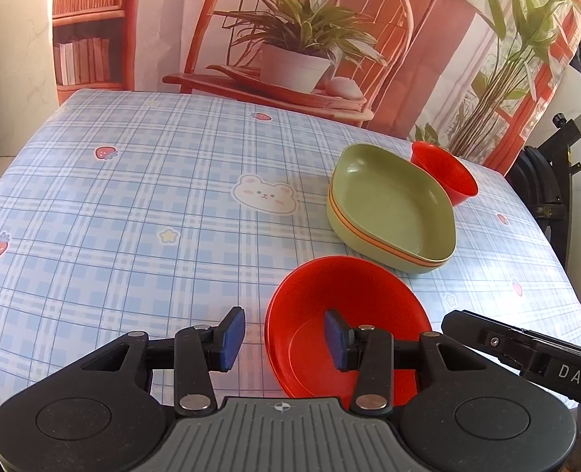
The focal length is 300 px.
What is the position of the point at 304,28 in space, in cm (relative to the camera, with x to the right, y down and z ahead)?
(2.9, -38.8, 45.9)

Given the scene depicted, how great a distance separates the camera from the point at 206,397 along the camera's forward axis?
5.9 cm

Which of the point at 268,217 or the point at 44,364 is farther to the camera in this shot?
the point at 268,217

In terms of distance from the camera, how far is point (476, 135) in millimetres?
668

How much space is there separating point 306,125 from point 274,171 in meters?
0.143

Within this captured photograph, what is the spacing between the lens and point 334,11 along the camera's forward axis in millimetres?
433

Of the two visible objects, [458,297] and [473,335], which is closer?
[473,335]

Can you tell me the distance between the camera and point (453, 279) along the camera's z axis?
0.994 feet

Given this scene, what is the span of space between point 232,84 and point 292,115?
19.7 cm

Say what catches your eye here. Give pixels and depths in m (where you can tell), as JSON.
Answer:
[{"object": "black stand", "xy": [561, 165]}, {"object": "red bowl", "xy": [353, 309], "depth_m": 0.207}, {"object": "printed backdrop", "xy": [289, 45], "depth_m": 0.484}, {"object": "table", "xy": [129, 213], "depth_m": 0.240}]

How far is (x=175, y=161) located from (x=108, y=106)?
0.180m

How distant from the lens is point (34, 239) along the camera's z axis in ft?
0.625

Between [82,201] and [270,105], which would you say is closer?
[82,201]

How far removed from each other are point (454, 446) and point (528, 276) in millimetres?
472

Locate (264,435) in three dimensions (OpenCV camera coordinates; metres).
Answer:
(-0.005, 0.039, 0.048)

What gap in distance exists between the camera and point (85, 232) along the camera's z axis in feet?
0.700

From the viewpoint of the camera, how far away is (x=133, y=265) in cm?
21.1

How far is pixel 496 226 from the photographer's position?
16.39 inches
